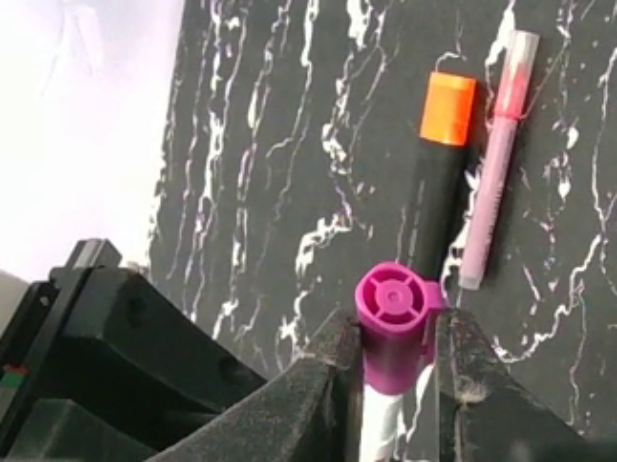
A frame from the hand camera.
### Between pixel (63,48) and pixel (419,186), which is nearer the lens?
pixel (419,186)

### In this picture, how far from the camera is pixel (8,365)? No need to be exact.
213 mm

### What's the range from the camera to pixel (497,273)? No need to be exact.
375 mm

### Q: distance between pixel (497,273) and pixel (264,403)? No need to be exact.
291 mm

### please estimate depth for pixel (595,186)
No need to be exact.
330 mm

### how far apart pixel (595,186) and pixel (8,365)
No need to be exact.
229 mm

### Which has the larger depth value, pixel (264,403) or pixel (493,188)?
pixel (493,188)

